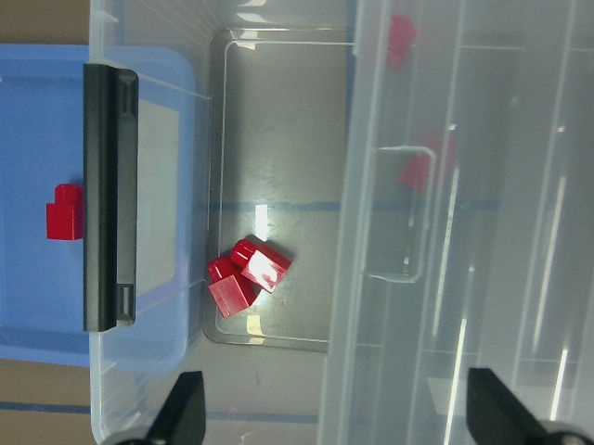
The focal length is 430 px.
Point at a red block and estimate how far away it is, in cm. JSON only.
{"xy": [65, 222], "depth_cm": 43.4}
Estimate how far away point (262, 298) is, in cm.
45.5
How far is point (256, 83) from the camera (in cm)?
43.0
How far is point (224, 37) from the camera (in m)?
0.428
